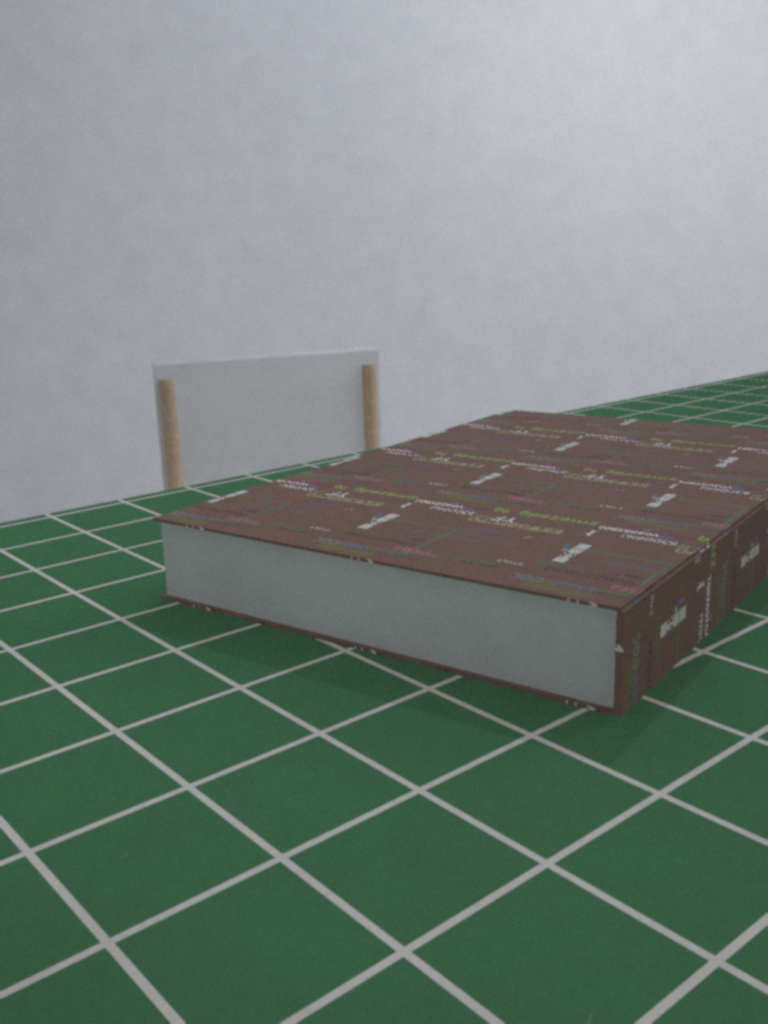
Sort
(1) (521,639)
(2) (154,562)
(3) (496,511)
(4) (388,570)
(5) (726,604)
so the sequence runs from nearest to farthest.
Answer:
(1) (521,639) < (4) (388,570) < (5) (726,604) < (3) (496,511) < (2) (154,562)

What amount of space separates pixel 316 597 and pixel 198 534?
0.052 m

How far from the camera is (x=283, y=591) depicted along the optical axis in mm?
313

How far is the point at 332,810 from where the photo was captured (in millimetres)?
213

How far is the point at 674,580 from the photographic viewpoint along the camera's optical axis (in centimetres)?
26.9

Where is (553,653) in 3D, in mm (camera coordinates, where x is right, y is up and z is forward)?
(44, -37, 259)

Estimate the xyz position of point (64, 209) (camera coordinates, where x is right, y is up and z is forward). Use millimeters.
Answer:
(-728, 689, 2274)

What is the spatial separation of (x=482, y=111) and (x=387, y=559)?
249.2cm

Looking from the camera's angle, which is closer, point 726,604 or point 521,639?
point 521,639

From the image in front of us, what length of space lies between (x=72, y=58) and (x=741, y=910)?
241.8cm

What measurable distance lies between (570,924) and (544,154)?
2675 millimetres

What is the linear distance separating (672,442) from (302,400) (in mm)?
1471

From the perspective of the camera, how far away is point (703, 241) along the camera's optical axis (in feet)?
9.311

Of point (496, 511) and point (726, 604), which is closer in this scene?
point (726, 604)

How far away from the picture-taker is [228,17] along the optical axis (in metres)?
2.292

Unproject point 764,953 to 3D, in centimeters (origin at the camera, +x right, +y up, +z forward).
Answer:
(6.3, -7.3, 16.6)

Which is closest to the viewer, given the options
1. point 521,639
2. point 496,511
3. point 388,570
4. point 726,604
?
point 521,639

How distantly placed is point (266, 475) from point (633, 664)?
310 millimetres

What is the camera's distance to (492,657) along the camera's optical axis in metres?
0.271

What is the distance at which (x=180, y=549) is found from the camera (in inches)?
13.28

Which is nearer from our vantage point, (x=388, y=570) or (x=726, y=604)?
(x=388, y=570)

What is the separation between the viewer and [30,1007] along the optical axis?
160 millimetres

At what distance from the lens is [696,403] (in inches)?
27.86
